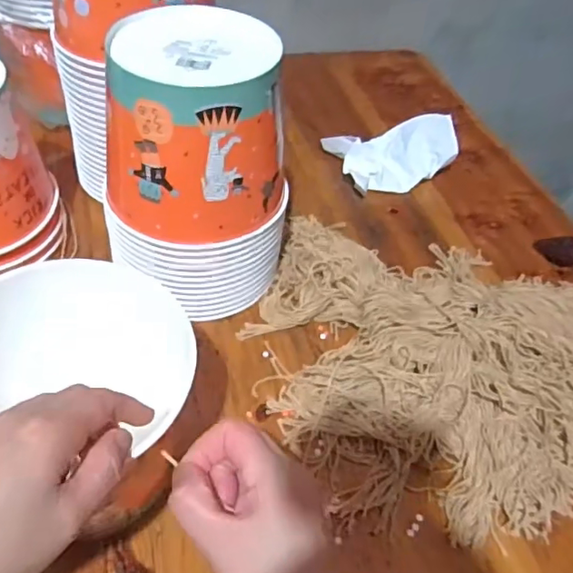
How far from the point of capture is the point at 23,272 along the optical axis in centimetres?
37.1

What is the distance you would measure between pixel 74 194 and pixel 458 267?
17.15 inches

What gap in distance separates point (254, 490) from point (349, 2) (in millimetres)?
830

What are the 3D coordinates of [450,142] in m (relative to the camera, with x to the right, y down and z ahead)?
(0.197, -0.176, 0.702)

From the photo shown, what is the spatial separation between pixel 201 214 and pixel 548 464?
338mm

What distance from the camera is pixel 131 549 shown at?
384 mm

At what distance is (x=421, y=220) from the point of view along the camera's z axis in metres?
0.66

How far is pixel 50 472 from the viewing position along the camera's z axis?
23.5 centimetres

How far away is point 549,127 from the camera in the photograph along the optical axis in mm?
1289

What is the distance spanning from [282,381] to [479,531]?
7.38 inches

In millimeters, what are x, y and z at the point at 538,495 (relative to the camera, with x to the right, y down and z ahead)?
(188, 159, 436)

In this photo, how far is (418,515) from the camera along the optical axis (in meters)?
0.42

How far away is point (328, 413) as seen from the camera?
455 mm

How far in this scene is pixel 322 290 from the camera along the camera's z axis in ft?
1.82

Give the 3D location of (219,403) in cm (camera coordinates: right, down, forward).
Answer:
(-6.0, 10.1, 47.1)

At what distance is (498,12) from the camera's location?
0.95 metres

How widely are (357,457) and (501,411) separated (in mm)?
125
